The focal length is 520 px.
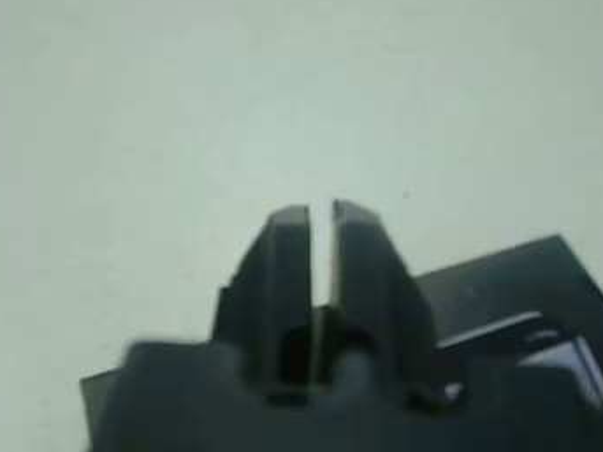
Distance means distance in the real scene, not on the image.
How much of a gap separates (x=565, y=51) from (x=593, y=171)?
0.233 ft

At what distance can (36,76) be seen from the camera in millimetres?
184

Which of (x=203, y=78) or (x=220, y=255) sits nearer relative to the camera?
(x=220, y=255)

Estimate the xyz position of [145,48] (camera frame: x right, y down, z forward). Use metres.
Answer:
(-0.058, -0.065, 0.198)

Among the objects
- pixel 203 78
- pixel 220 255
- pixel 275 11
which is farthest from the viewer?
pixel 275 11

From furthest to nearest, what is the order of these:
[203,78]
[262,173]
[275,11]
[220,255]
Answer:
[275,11] > [203,78] > [262,173] > [220,255]

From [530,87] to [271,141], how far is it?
0.107m

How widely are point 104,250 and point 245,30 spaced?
0.367ft

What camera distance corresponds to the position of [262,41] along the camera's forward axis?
0.207 metres

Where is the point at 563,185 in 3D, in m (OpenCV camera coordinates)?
(0.088, -0.013, 0.172)

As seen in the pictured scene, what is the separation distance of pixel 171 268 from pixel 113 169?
4.1 cm

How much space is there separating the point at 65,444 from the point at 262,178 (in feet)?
0.294

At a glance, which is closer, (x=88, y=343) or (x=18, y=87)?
(x=88, y=343)

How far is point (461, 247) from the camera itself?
153 millimetres

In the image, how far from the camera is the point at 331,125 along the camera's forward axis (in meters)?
0.181

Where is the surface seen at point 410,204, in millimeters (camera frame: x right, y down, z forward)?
(34, -7, 161)

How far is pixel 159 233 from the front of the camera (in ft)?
0.484

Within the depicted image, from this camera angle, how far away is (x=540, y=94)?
0.202 meters

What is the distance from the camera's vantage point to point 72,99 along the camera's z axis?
0.584ft

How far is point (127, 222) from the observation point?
0.148 m

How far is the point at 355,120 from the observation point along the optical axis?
0.184m
